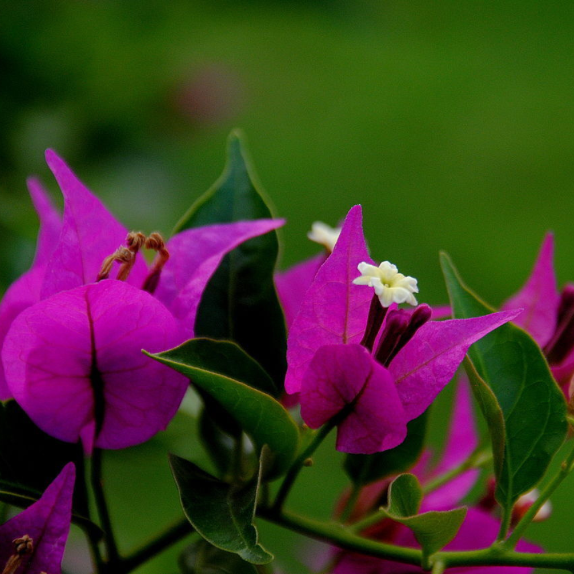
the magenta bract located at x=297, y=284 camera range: 22 cm
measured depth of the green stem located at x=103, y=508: 18 cm
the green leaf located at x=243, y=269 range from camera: 20 cm
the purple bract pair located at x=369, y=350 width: 4 cm
